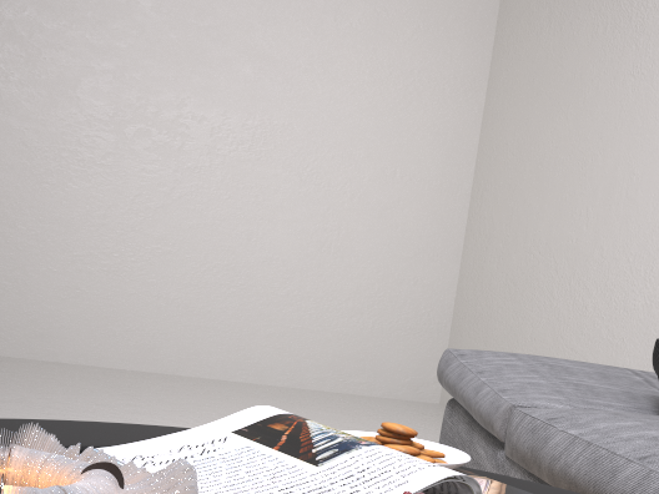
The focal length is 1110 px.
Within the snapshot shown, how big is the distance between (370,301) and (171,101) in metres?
1.40

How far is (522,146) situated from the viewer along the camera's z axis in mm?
5226

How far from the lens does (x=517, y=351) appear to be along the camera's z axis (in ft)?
16.1

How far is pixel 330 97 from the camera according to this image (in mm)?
5660

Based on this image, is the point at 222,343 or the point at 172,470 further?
the point at 222,343

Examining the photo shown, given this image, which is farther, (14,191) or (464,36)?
(464,36)

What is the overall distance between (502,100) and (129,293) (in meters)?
2.08

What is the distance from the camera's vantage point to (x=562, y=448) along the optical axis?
5.77 ft

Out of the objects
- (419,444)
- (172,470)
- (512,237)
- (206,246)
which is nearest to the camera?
(172,470)

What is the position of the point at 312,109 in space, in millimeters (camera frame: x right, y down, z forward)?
(-82, -698, 5644)

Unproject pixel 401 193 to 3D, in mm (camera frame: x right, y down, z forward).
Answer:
(374, -276, 5754)

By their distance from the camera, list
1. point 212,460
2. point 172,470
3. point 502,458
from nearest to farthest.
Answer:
point 172,470
point 212,460
point 502,458

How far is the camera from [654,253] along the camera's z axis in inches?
151

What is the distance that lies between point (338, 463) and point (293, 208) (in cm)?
471

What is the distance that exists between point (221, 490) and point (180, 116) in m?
4.72

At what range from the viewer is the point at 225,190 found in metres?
5.56

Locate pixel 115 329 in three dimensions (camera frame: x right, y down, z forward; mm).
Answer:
(-1012, 396, 5455)

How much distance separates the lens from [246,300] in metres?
5.59

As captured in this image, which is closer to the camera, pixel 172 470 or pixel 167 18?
pixel 172 470

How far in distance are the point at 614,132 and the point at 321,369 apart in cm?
211

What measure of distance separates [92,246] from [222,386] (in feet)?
2.97

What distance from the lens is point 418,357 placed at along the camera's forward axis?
579 cm

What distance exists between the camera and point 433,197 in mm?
5792
